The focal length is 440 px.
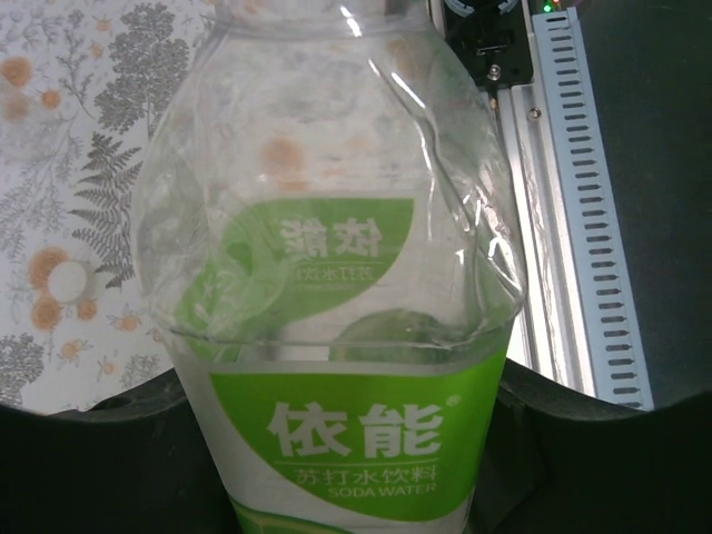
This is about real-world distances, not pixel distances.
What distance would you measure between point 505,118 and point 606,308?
18.3 cm

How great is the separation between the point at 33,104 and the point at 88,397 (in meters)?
0.30

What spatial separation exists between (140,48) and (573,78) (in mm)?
417

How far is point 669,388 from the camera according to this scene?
331 mm

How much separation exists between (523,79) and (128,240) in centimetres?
38.3

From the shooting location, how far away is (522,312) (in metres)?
0.35

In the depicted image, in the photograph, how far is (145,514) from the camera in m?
0.06

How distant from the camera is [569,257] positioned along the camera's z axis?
357mm

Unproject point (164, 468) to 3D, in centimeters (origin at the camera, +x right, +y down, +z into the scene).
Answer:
(-2.8, 3.0, 6.4)

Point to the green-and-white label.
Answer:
(356, 445)

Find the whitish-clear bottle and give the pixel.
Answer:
[334,223]

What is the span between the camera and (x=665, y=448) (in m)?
0.04

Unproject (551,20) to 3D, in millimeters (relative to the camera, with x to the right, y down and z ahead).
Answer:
(184, -228, 398)

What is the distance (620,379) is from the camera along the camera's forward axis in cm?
33.6

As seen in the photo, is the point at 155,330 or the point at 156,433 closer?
the point at 156,433

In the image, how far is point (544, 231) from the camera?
1.188 feet

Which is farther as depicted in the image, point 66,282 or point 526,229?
point 66,282

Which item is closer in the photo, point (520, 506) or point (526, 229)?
point (520, 506)

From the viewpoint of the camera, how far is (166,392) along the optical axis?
87 millimetres
